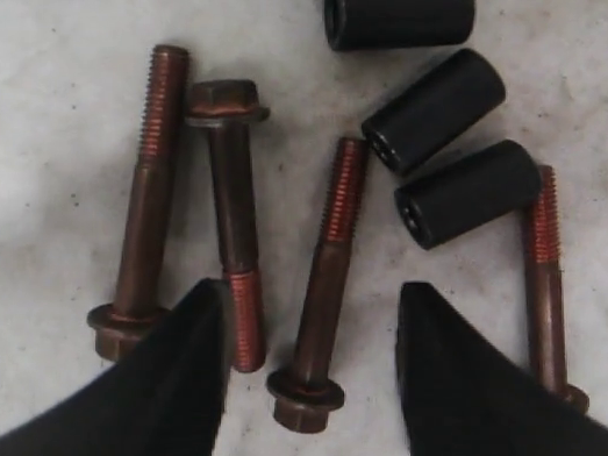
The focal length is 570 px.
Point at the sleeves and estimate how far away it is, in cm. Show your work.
Position in the image: (435, 111)
Opposite edges: (378, 154), (491, 66)
Apparent size = sqrt((491 - 378)**2 + (154 - 66)**2) = 143 px
True size ~ 3.3 cm
Depth = focal length * true size / apparent size = 570 * 3.3 / 143 = 13.2 cm
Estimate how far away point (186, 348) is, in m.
0.09
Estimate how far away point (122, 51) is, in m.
0.13
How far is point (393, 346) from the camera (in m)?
0.15
